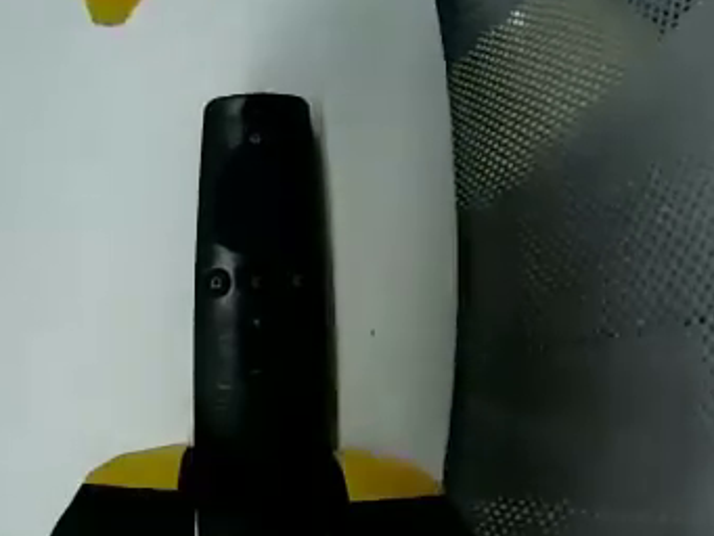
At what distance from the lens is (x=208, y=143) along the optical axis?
0.125 m

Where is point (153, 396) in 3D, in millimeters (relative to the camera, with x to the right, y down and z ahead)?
(-61, 41, 122)

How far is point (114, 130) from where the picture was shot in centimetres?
14.2

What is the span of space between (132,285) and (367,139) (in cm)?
9.7

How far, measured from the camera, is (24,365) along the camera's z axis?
0.115 m

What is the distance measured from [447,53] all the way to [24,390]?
0.727ft

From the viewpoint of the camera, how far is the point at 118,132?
0.467 feet

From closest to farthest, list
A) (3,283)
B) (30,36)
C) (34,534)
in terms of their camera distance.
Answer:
(34,534) < (3,283) < (30,36)

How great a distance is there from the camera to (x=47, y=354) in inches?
4.65

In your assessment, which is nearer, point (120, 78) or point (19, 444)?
point (19, 444)

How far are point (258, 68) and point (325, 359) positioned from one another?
0.113 metres

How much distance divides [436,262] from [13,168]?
165mm

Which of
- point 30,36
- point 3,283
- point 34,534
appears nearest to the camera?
point 34,534

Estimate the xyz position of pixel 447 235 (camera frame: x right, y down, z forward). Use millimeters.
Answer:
(32, -11, 153)

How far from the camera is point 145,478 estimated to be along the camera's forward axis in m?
0.078

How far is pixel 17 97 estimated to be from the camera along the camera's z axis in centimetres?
13.9

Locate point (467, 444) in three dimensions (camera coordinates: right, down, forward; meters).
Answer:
(0.040, 0.060, 0.140)

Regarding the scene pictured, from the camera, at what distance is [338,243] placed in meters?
0.145

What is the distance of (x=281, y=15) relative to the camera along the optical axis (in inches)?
6.63

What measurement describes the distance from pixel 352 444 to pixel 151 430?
2.43 inches

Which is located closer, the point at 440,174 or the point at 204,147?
the point at 204,147

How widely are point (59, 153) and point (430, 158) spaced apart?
0.464 ft

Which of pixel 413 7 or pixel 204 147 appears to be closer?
pixel 204 147
